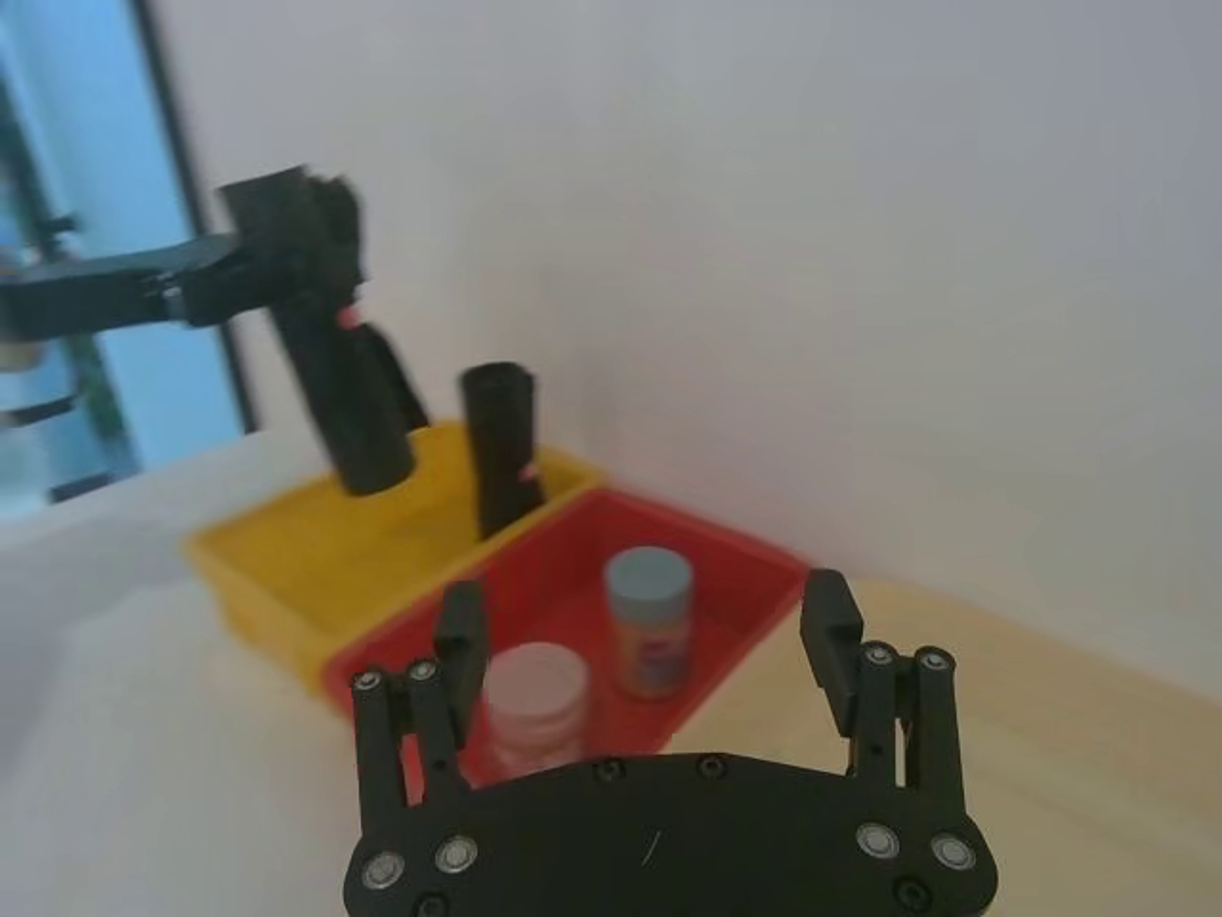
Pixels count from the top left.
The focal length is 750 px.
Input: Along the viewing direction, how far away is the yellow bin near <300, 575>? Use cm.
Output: It's 55.8 centimeters away.
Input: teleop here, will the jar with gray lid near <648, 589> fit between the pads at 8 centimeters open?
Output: yes
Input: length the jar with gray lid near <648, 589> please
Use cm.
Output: It's 8.8 centimeters long.
